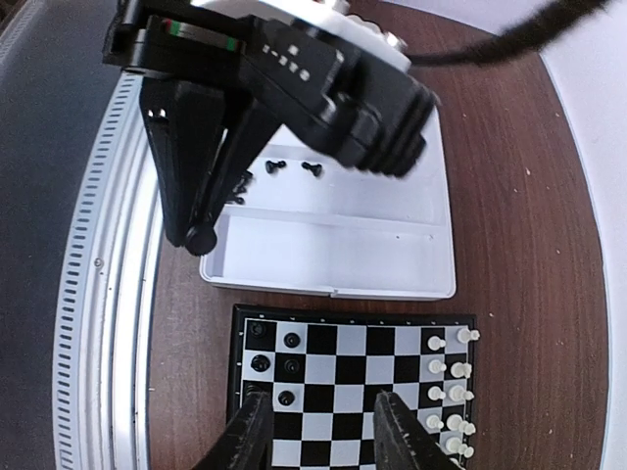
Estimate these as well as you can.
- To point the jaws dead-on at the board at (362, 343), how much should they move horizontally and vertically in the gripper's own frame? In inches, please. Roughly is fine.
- right 2in, then down 6in
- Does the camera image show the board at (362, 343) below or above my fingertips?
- above
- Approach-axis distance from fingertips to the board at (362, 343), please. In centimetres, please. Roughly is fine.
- 20cm
